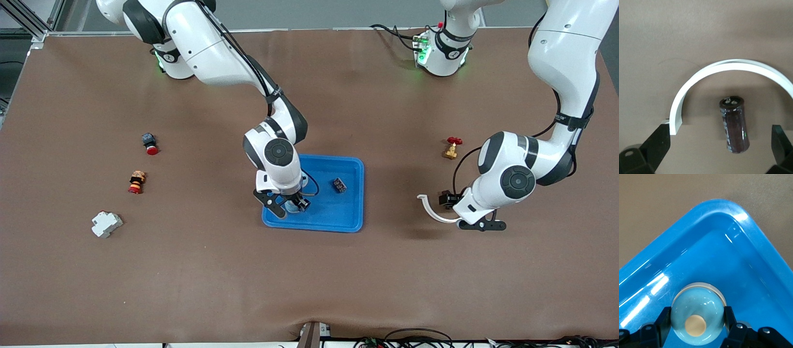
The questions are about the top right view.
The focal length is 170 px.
1. Is the electrolytic capacitor at (733,124) located at the right of the gripper, in this picture? Answer yes or no.
Yes.
2. find the forward offset of the electrolytic capacitor at (733,124) from the fingertips along the gripper's pointing direction
3.1 cm.
